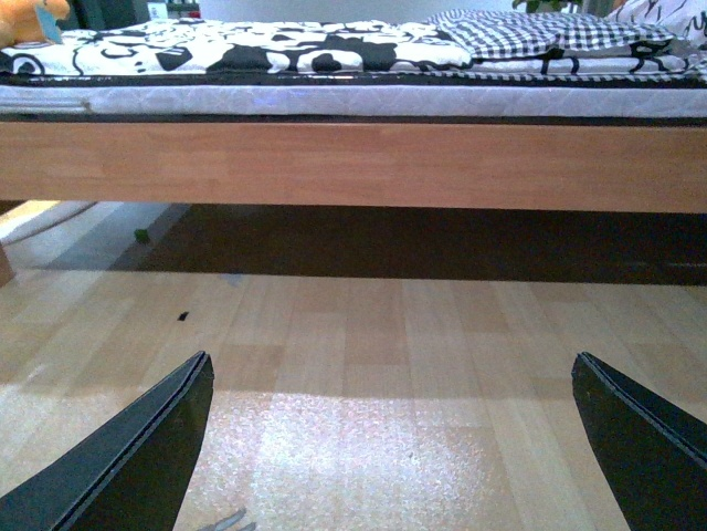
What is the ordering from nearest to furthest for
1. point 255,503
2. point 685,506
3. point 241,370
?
point 685,506 → point 255,503 → point 241,370

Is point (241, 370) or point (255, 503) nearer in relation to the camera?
point (255, 503)

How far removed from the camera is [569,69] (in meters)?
0.835

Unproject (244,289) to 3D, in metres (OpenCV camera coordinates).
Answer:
(-0.277, 0.047, 1.118)

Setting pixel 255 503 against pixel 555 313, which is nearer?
pixel 255 503

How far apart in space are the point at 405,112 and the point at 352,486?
2.166 feet

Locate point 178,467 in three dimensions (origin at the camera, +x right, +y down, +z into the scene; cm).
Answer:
(-3.4, 3.8, 8.5)

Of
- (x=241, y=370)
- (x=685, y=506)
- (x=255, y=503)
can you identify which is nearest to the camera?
(x=685, y=506)

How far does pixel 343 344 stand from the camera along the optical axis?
0.949 metres

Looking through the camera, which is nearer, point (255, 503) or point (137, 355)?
point (255, 503)

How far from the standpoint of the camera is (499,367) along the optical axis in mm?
885

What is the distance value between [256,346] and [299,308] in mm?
154

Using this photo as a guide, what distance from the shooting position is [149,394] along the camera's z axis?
0.085 metres

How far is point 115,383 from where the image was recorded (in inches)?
33.46

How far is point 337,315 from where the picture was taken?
1028mm

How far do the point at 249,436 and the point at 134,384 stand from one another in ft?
0.918

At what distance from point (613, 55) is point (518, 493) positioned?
0.824 m

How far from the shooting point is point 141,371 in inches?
34.53

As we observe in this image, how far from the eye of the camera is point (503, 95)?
0.815 metres

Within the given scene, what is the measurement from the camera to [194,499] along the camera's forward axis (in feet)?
2.050

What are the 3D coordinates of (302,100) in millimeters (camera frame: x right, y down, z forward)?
(-98, -324, 833)

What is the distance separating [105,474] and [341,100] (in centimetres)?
84.2

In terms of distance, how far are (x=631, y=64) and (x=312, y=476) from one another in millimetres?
944
